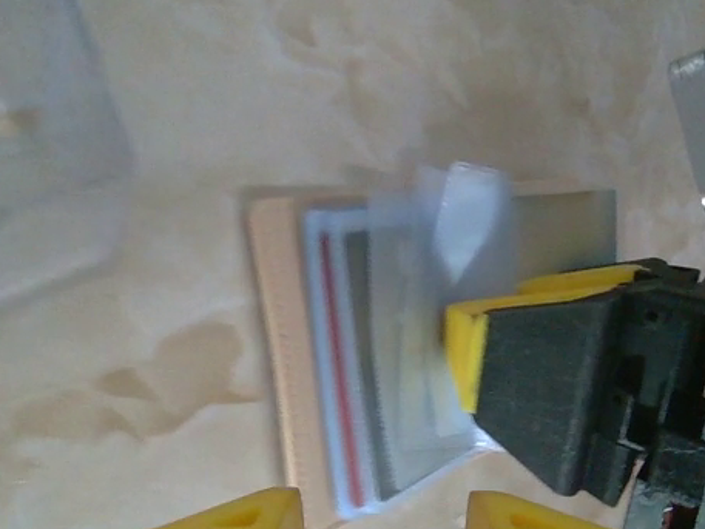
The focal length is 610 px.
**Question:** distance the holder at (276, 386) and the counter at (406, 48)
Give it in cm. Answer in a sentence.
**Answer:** From the holder at (276, 386) to the counter at (406, 48) it is 12.5 cm.

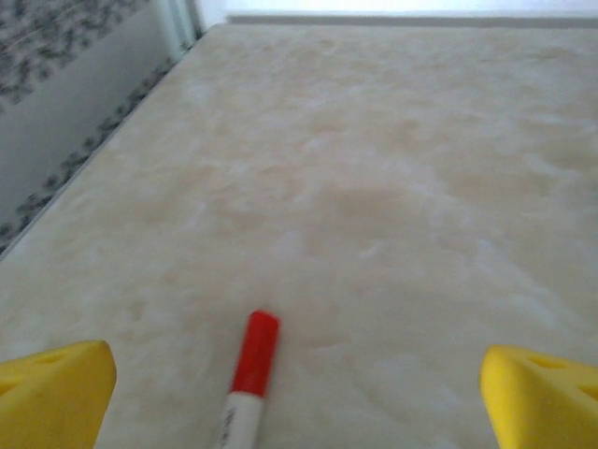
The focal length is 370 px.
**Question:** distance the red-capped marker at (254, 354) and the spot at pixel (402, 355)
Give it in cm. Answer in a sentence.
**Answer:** From the red-capped marker at (254, 354) to the spot at pixel (402, 355) it is 6.9 cm.

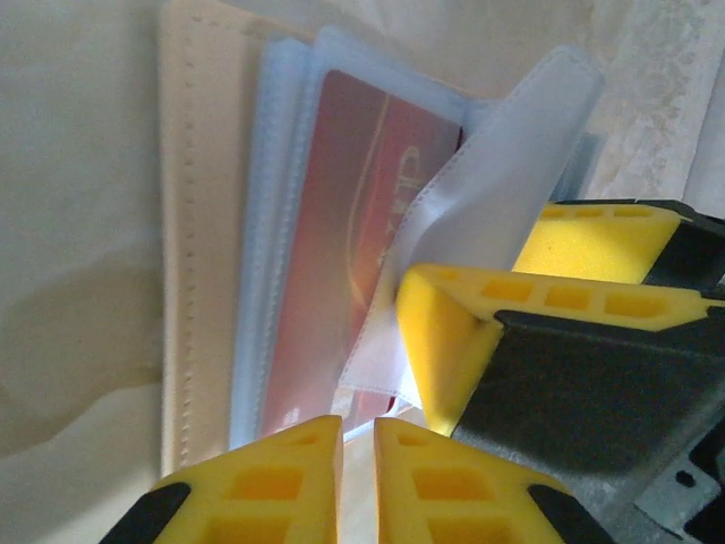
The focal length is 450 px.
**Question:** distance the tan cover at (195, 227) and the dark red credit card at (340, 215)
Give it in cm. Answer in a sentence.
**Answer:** From the tan cover at (195, 227) to the dark red credit card at (340, 215) it is 3.2 cm.

